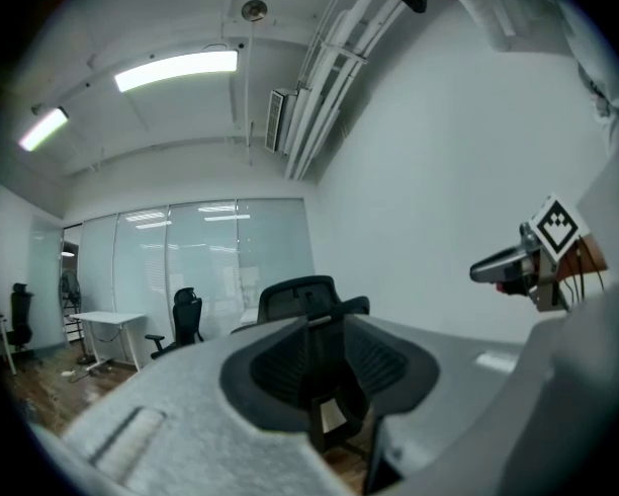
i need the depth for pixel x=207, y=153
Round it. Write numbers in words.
Seven feet
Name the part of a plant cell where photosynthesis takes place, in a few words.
The chloroplast
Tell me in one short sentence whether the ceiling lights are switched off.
No, the ceiling lights are on.
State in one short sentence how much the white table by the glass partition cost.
I can't tell from the photo what the table cost.
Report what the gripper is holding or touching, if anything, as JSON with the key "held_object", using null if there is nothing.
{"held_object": null}
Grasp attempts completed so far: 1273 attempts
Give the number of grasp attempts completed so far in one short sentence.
So far, 1273 grasp attempts have been completed.
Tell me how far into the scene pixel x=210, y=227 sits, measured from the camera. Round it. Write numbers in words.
Seven feet
